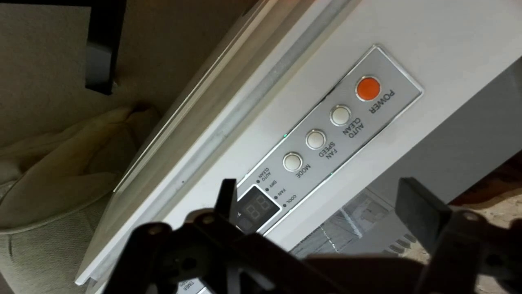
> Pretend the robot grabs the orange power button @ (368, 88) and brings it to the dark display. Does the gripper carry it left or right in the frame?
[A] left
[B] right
[A]
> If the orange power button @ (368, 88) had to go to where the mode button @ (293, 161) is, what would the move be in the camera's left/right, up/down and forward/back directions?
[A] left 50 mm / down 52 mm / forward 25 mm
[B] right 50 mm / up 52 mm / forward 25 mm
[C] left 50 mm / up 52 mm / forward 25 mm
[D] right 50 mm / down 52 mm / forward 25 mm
[A]
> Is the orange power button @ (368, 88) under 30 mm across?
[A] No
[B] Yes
[B]
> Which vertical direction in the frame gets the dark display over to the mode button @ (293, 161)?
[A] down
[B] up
[B]
